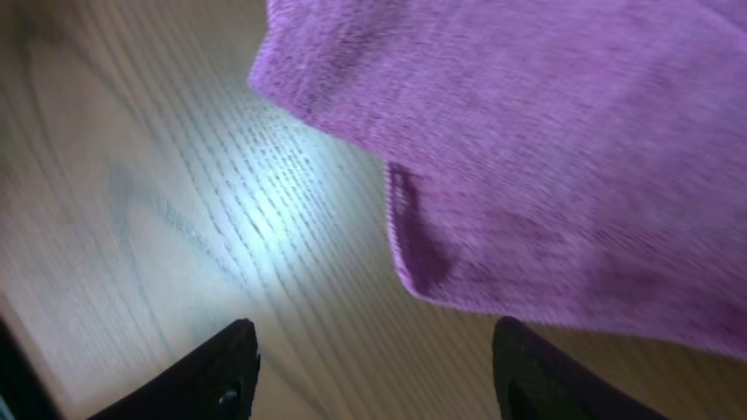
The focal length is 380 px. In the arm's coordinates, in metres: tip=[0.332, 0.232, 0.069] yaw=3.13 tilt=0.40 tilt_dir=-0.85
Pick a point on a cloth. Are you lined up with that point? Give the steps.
Cloth: pixel (549, 112)
Where the gripper would land: (414, 270)
Offset right in the picture ≈ 0.048 m
Offset up in the picture ≈ 0.064 m
Picture right, in the arm's axes = (cos(yaw), sin(yaw)) = (cos(3.13), sin(3.13)) = (-1.000, 0.012)
Picture up, in the arm's axes = (-sin(yaw), cos(yaw)) = (-0.012, -1.000)
Move = offset right × picture right + offset up × picture up = 0.048 × (-1.000, 0.012) + 0.064 × (-0.012, -1.000) = (-0.049, -0.063) m
Target = tip + move = (0.332, 0.232) + (-0.049, -0.063) = (0.283, 0.169) m
Length of the move = √((-0.049)² + (-0.063)²) = 0.080 m
Lined up (within 0.02 m)? 0.080 ≥ 0.02, so no
